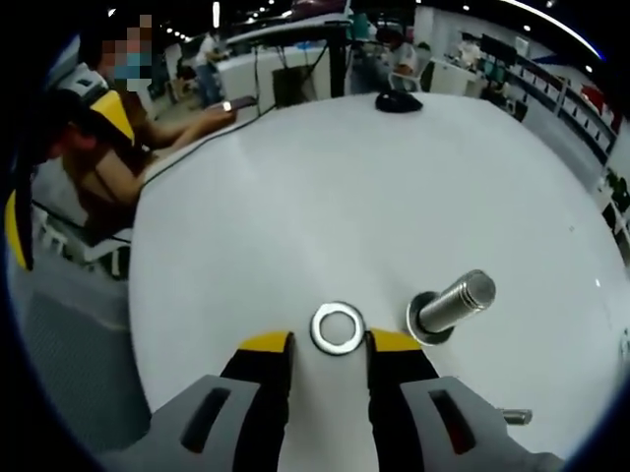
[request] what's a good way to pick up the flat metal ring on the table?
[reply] grip its outer edges gently
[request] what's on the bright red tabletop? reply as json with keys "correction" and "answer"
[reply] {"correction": "the tabletop is white, not red", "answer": "some small metal parts and a black object near the far edge"}
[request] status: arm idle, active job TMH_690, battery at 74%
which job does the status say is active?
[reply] TMH_690
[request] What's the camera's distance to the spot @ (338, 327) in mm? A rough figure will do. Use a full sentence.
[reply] The distance from the camera to the spot @ (338, 327) is 126 mm.
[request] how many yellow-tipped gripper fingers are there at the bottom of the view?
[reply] two
